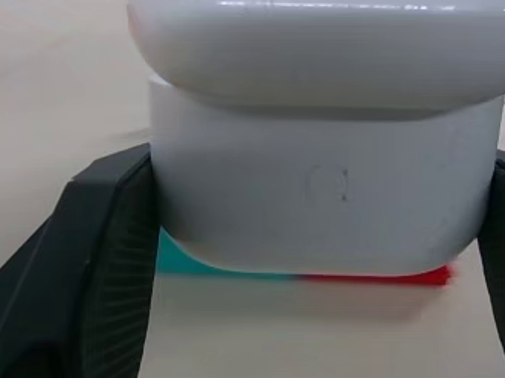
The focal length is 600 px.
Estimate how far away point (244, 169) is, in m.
0.085
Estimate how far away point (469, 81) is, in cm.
7.6
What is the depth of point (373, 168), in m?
0.083
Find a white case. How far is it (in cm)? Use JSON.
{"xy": [336, 113], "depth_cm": 8.1}
